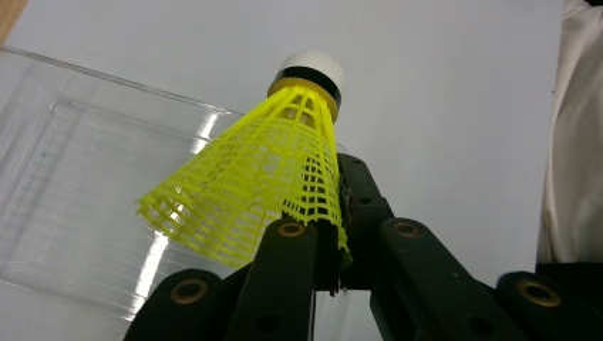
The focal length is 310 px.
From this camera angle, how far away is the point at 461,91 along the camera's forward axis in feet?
0.94

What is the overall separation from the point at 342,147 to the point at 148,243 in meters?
0.18

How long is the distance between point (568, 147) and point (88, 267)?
0.45m

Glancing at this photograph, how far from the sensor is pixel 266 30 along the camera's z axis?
0.29 metres

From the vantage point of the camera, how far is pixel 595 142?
0.29 meters

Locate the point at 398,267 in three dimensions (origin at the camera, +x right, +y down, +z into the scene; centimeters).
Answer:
(2.0, 2.0, 6.3)

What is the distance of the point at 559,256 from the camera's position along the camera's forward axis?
0.29 m

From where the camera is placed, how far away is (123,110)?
264 mm

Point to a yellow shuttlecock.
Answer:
(270, 162)

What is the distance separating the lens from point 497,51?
0.30 m

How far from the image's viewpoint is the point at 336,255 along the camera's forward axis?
0.08 meters

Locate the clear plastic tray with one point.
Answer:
[64,213]

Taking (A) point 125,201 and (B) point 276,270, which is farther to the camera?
(A) point 125,201

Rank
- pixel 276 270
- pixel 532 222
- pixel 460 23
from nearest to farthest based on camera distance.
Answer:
pixel 276 270
pixel 532 222
pixel 460 23

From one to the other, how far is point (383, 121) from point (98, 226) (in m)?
0.25

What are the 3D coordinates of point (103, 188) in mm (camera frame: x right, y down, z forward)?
(-161, 14, 249)

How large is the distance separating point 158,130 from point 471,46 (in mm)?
302

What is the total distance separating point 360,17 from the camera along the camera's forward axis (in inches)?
11.75

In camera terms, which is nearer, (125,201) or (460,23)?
(125,201)
